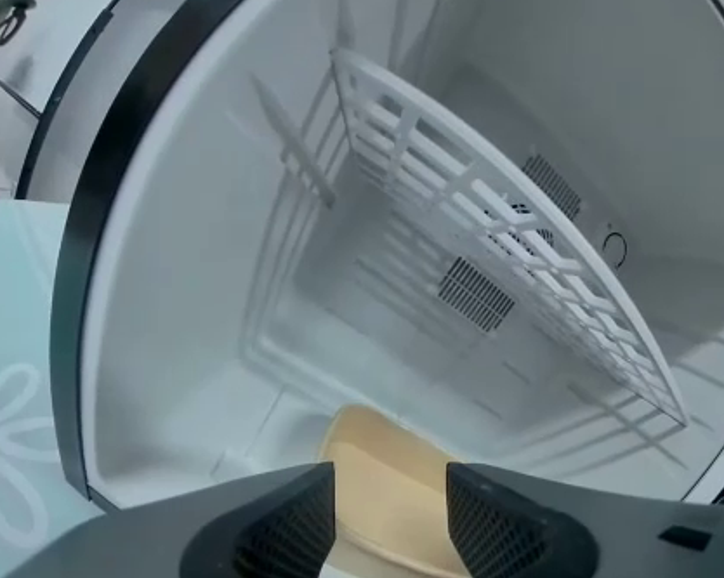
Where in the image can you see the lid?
(391, 486)

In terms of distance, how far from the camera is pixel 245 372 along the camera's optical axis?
22.1cm

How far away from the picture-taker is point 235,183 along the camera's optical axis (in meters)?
0.097

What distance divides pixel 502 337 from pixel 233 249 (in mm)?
271

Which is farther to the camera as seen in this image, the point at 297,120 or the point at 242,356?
the point at 242,356

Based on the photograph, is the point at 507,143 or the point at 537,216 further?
the point at 507,143

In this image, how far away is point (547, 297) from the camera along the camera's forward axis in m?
0.171

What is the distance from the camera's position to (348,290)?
0.862ft

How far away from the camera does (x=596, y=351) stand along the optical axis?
0.586 feet

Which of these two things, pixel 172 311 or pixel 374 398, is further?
pixel 374 398

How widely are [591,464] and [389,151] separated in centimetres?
32.7

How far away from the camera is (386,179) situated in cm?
19.8

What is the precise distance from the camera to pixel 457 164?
0.111 m

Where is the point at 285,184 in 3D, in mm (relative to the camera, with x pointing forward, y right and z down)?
(133, -39, -54)

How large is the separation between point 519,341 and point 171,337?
31.5 centimetres

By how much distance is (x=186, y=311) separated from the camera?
0.378ft

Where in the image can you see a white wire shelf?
[499,236]

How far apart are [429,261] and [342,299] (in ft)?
0.310

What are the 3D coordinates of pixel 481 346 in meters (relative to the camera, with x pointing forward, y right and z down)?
(0.268, 0.133, 0.062)
